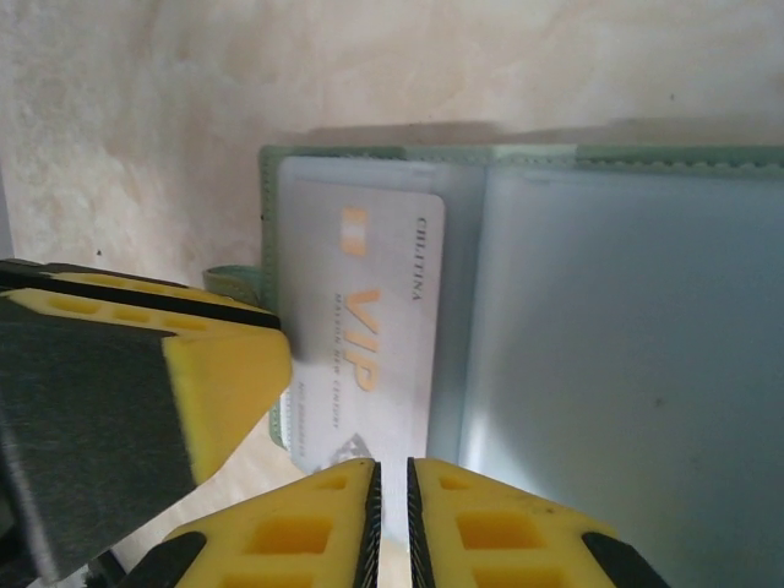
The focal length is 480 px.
> Quick one: lateral offset from the jaws to the silvery credit card, in m? Answer in JSON. Positive means right.
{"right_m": -0.008}
> In the camera's picture, would you move the gripper up or down to point at the silvery credit card? Answer in JSON.
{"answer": "up"}
> Along the gripper's pointing direction, how far is the fingertip plane from the silvery credit card, in m? Answer in JSON.
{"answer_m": 0.042}
